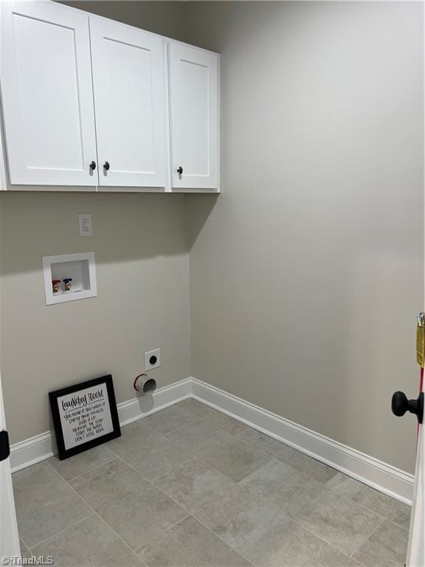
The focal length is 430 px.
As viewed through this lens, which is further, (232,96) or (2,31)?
(232,96)

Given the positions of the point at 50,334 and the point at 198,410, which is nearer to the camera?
the point at 50,334

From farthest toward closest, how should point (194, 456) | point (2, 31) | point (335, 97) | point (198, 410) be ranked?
1. point (198, 410)
2. point (194, 456)
3. point (335, 97)
4. point (2, 31)

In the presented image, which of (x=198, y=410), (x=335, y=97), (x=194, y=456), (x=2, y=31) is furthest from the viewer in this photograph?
(x=198, y=410)

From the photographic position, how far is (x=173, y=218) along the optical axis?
2.87 meters

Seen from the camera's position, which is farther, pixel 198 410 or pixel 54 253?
pixel 198 410

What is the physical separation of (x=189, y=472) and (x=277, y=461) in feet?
1.59

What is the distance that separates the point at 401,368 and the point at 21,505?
1.90 m

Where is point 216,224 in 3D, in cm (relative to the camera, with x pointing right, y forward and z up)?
(3, 275, 38)

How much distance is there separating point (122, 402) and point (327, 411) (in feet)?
4.21

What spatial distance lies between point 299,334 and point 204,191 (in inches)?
40.3

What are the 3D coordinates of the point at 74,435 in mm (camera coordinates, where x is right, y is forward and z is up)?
(-786, 2430, -870)

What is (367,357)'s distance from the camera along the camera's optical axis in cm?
209

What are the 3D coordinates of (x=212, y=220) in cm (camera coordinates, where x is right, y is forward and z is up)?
(0, 277, 41)

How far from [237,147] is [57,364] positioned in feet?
5.36

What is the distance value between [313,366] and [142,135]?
1.54 metres

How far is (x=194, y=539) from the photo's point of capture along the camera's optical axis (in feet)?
5.97

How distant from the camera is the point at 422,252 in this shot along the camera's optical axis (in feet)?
5.99

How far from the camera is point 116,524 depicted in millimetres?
1904

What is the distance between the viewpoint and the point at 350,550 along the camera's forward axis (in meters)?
1.76

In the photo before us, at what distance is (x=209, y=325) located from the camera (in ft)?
9.66

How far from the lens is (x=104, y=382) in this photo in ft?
8.52

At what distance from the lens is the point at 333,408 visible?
89.4 inches
